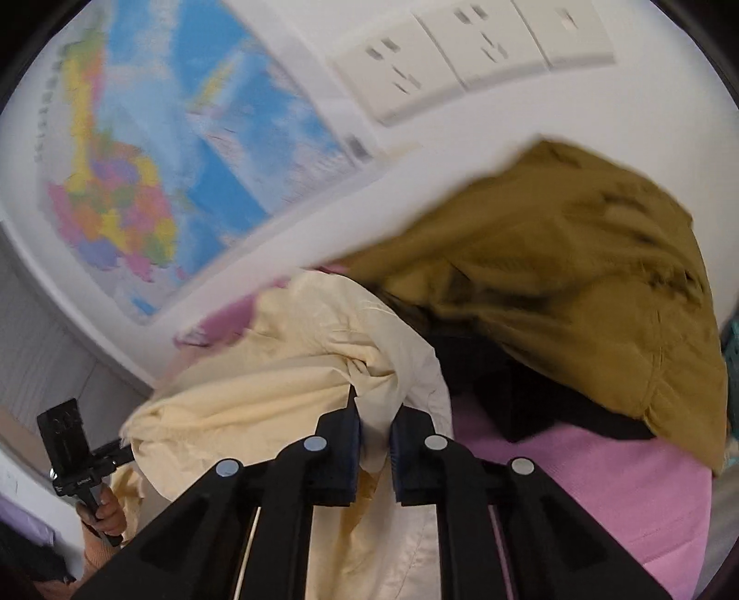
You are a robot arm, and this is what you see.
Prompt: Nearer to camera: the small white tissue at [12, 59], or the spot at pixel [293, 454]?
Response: I'd need a view that shows the small white tissue, and this one doesn't.

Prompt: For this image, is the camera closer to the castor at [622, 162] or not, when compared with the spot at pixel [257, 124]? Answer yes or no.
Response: I can't see the castor here.

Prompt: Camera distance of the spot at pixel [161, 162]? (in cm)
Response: Depth: 28.9 cm.

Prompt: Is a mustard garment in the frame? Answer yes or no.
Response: yes

